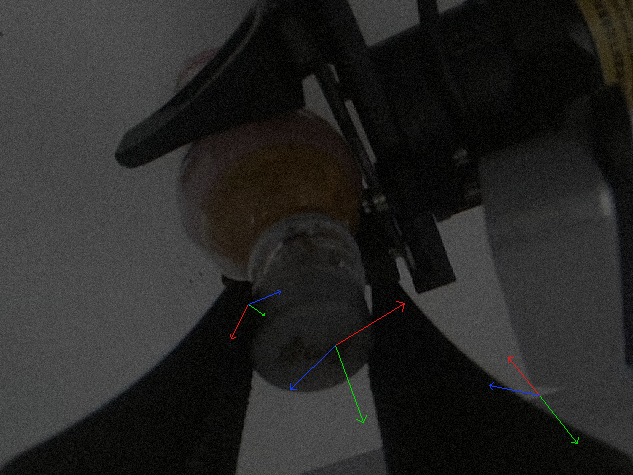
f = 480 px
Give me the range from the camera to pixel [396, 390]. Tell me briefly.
Measured from the camera, pixel [396, 390] is 9.1 centimetres away.
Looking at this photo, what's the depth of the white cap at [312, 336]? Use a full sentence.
By my estimate, the white cap at [312, 336] is 10.6 centimetres from the camera.
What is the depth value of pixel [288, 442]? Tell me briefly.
The image puts pixel [288, 442] at a depth of 49.3 centimetres.
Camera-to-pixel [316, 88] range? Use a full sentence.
The estimated depth of pixel [316, 88] from the camera is 30.5 centimetres.
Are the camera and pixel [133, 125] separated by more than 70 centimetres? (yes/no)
no
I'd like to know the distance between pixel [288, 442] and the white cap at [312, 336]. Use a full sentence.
The distance from pixel [288, 442] to the white cap at [312, 336] is 43.7 centimetres.
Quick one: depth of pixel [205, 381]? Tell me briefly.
The camera is separated from pixel [205, 381] by 7.7 centimetres.
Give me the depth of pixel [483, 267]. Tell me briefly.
By my estimate, pixel [483, 267] is 43.2 centimetres from the camera.
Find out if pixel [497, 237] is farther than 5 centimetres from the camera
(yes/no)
yes
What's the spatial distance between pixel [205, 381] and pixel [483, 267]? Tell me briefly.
The estimated distance from pixel [483, 267] to pixel [205, 381] is 39.2 centimetres.
